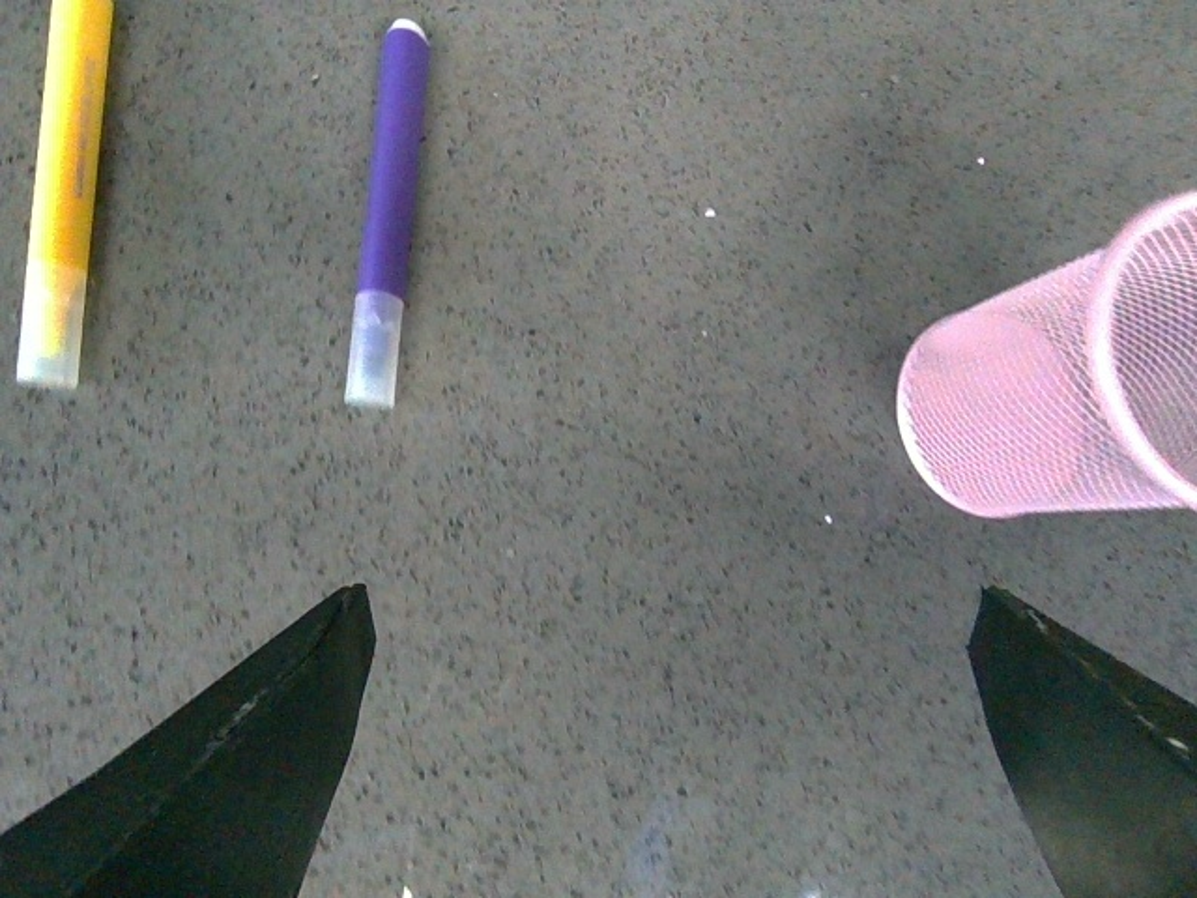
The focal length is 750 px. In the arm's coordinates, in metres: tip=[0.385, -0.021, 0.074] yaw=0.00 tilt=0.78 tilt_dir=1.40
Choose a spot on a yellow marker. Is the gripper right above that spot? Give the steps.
Yellow marker: at (60, 317)
Spot straight below the gripper: (544, 631)
Error right in the picture ≈ -0.151 m
Error up in the picture ≈ 0.088 m
Picture right, in the arm's axes = (cos(yaw), sin(yaw)) = (cos(0.00), sin(0.00)) = (1.000, 0.000)
Picture up, in the arm's axes = (-sin(yaw), cos(yaw)) = (0.000, 1.000)
Move = error right * picture right + error up * picture up = -0.151 * (1.000, 0.000) + 0.088 * (0.000, 1.000) = (-0.151, 0.088) m
Goal = tip + move = (0.385, -0.021) + (-0.151, 0.088) = (0.234, 0.067) m
Length of the move = sqrt((-0.151)^2 + 0.088^2) = 0.175 m
Lined up (within 0.02 m)? 0.175 >= 0.02, so no
